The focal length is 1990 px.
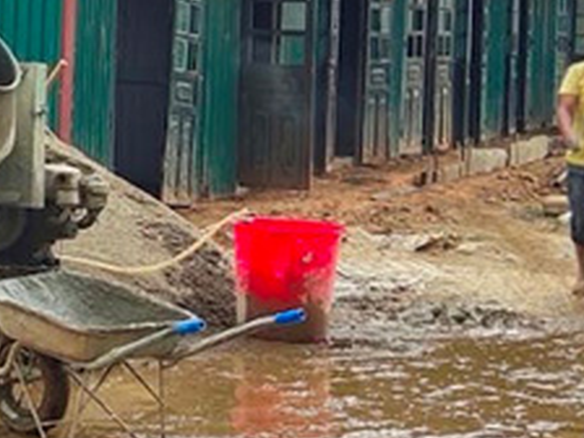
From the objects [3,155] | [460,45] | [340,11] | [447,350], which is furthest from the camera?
[460,45]

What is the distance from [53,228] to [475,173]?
13.2m

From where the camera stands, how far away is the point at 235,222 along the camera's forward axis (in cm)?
1072

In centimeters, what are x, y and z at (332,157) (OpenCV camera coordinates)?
(41, -63, 2053)

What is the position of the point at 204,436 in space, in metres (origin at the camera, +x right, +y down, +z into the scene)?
(-0.37, 0.91, 8.37)

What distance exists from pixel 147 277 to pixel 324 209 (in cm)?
546

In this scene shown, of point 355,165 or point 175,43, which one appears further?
point 355,165

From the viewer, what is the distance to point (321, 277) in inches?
417

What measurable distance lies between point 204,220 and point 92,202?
576 centimetres

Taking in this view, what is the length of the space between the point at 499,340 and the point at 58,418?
3935 millimetres

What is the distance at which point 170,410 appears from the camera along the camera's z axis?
891cm

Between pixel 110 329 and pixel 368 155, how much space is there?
13.9 metres

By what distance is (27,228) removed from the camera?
9562 millimetres

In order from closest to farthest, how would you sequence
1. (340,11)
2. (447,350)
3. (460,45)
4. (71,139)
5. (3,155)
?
(3,155), (447,350), (71,139), (340,11), (460,45)

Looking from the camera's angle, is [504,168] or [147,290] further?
[504,168]

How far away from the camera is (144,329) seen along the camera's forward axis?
7.66 m

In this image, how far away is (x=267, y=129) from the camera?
17704 millimetres

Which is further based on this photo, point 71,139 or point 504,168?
point 504,168

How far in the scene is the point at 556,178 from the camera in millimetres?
21189

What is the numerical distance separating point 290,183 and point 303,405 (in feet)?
28.4

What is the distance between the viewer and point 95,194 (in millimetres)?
9677

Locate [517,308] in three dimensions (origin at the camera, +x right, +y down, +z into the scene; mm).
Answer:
(1369, 545, 12380)

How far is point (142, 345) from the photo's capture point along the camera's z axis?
754cm
